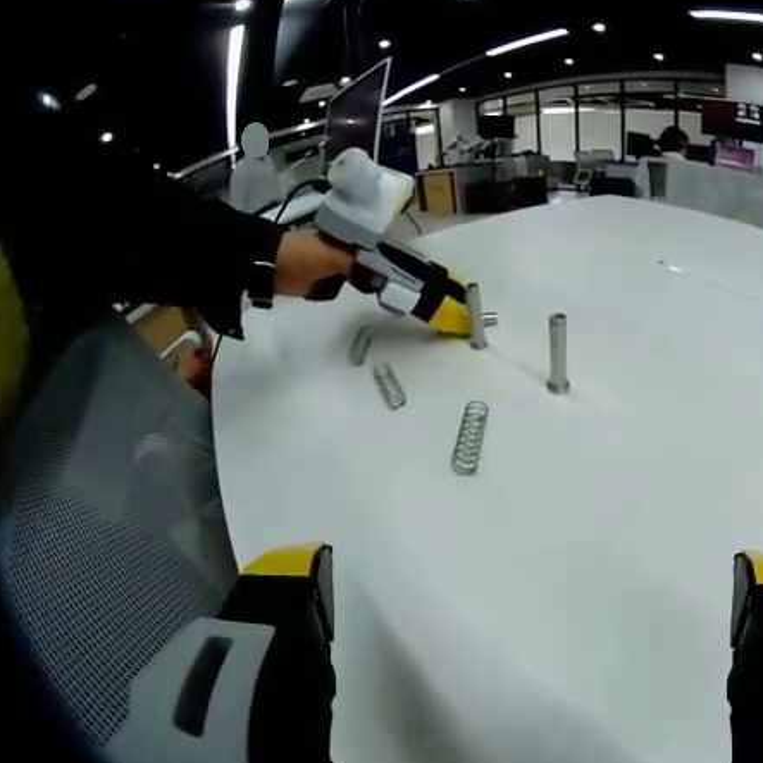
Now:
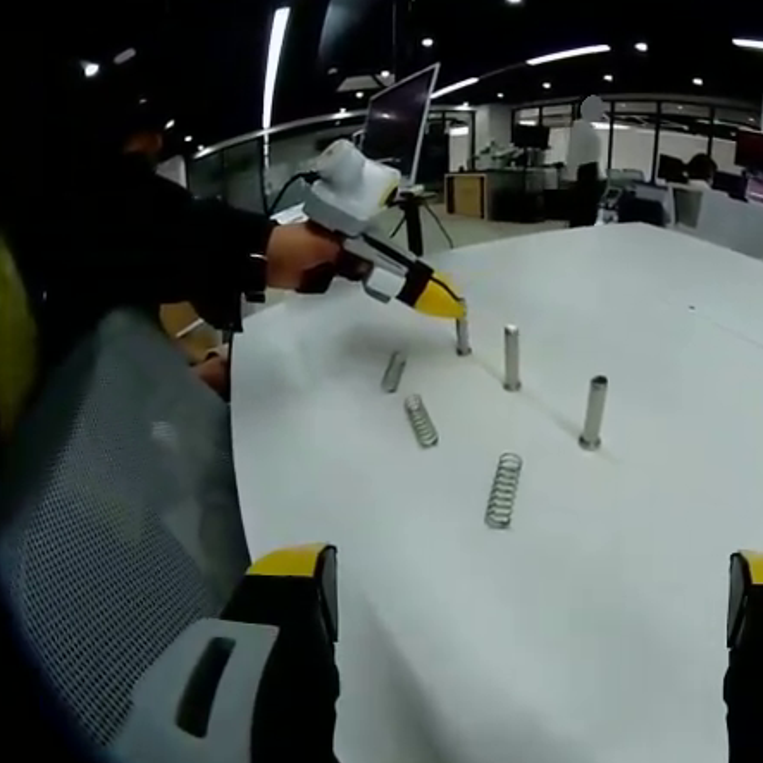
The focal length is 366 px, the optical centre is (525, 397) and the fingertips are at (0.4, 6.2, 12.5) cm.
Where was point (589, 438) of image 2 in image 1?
[557, 382]
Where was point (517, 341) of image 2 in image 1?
[478, 296]
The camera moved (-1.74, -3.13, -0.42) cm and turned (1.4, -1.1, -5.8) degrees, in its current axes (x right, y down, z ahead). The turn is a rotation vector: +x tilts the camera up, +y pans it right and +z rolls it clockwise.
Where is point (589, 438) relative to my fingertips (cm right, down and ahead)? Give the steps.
In image 1: (557, 382)
Lens distortion: small
Without the rotation = (557, 382) rotated by (-1.4, 1.1, 5.8) degrees = (565, 395)
Parallax in y = 395 − 438 = -43 px
Pixels from centre = 395 − 397 = -2 px
Depth = (focal length × move down − pixels from centre × move ahead) / parallax = (366 × (-3.13) − (-2) × (-0.42)) / (-43) = (-1145.58 − 0.84) / (-43) = -1146.42 / (-43) = 26.7 cm
Right of the camera = (x − centre x) × depth / focal length = (589 − 525) × 26.7 / 366 = 4.7 cm
Down from the camera = (y − centre y) × depth / focal length = (438 − 397) × 26.7 / 366 = 3.0 cm
From the fingertips = (right, down, depth) − fingertips = (4.7, 3.0, 26.7) − (0.4, 6.2, 12.5) = (4.3, -3.2, 14.2) cm
Would closing now pinch that exact spot? no
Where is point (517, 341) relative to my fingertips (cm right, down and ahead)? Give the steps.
In image 1: (478, 296)
Lens distortion: too large to triangulate
Depth by eye ≈ 29.8 cm
Right of the camera = (x − centre x) × depth / focal length = (517 − 525) × 29.8 / 366 = -0.7 cm
Down from the camera = (y − centre y) × depth / focal length = (341 − 397) × 29.8 / 366 = -4.6 cm
From the fingertips = (right, down, depth) − fingertips = (-0.7, -4.6, 29.8) − (0.4, 6.2, 12.5) = (-1.1, -10.8, 17.3) cm
Would closing now pinch that exact spot? no
